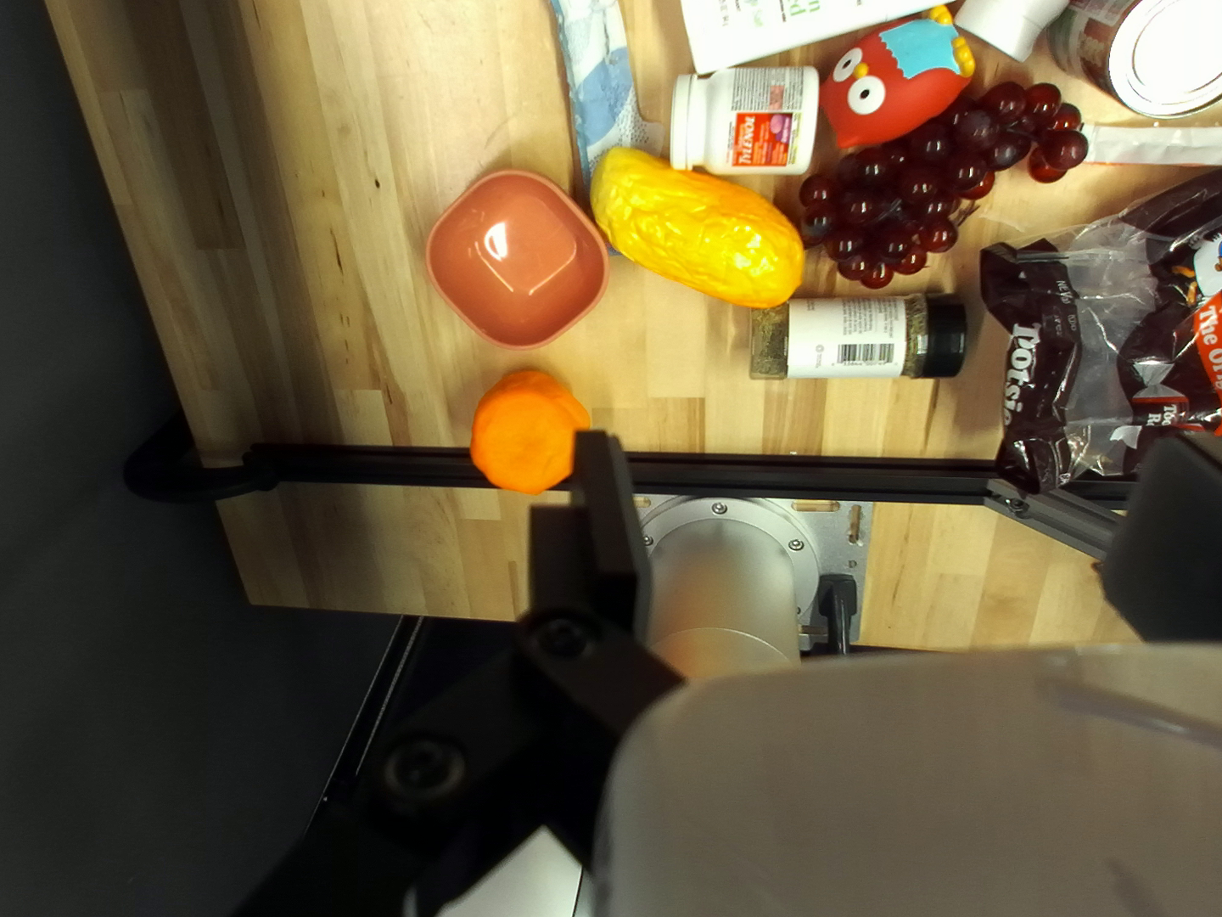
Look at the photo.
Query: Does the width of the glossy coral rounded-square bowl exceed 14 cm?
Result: No.
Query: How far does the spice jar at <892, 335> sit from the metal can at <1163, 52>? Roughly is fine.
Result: 16 cm.
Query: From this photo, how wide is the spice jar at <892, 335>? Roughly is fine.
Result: 4 cm.
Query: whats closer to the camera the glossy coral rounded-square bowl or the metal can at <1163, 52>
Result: The metal can.
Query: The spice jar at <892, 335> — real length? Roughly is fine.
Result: 11 cm.
